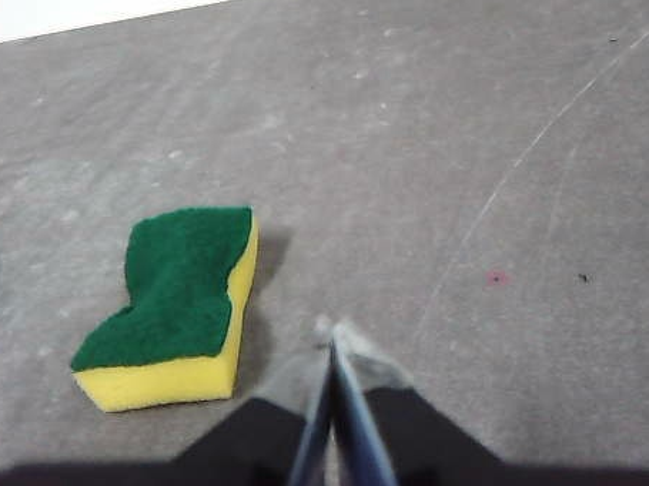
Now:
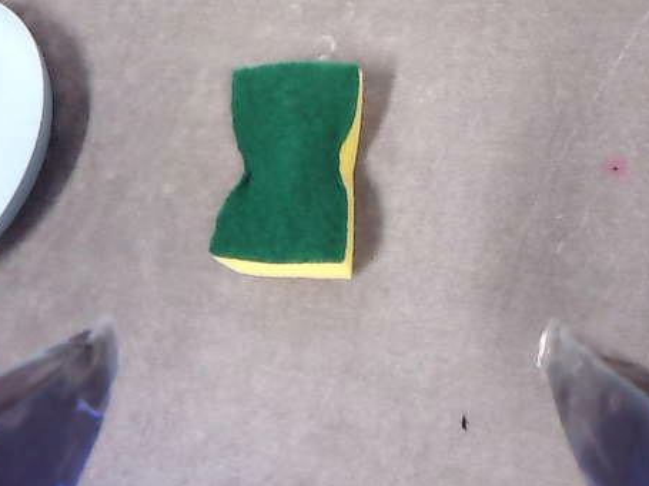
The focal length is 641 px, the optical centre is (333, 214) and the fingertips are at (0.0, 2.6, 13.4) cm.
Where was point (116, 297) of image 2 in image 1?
out of view
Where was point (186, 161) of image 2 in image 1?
[70, 327]
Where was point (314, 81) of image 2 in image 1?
[209, 219]
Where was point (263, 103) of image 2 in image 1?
[157, 239]
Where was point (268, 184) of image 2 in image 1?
[150, 299]
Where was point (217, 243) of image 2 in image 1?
[80, 354]
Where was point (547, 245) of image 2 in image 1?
[439, 345]
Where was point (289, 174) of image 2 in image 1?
[173, 285]
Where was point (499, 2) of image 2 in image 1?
[382, 187]
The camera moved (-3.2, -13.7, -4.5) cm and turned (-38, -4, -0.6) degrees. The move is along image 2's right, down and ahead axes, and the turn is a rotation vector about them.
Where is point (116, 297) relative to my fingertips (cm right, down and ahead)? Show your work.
Match in image 1: out of view, so can't triangulate
Estimated depth ≈ 34.3 cm
Right of the camera = (x - centre x) × depth / focal length = (116 - 333) × 34.3 / 641 = -11.6 cm
Down from the camera = (y - centre y) × depth / focal length = (297 - 214) × 34.3 / 641 = 4.4 cm
From the fingertips = (right, down, depth) - fingertips = (-11.6, 4.4, 34.3) - (0.0, 2.6, 13.4) = (-11.6, 1.8, 20.9) cm
Between the fingers? no
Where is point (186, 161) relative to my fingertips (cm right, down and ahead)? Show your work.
Match in image 1: (70, 327)
Lens distortion: small
With the camera's turn undone = (70, 327) rotated by (38, 4, 0.6) degrees = (97, -127)
Disparity in y = -127 - 161 = -288 px
Pixels from centre = -127 - 214 = -341 px
Depth = (focal length × move down - pixels from centre × move ahead) / disparity = (641 × (-13.7) - (-341) × (-4.5)) / (-288) = (-8781.7 - 1534.5) / (-288) = -10316.2 / (-288) = 35.8 cm
Right of the camera = (x - centre x) × depth / focal length = (186 - 333) × 35.8 / 641 = -8.2 cm
Down from the camera = (y - centre y) × depth / focal length = (161 - 214) × 35.8 / 641 = -3.0 cm
From the fingertips = (right, down, depth) - fingertips = (-8.2, -3.0, 35.8) - (0.0, 2.6, 13.4) = (-8.2, -5.6, 22.4) cm
Between the fingers? no
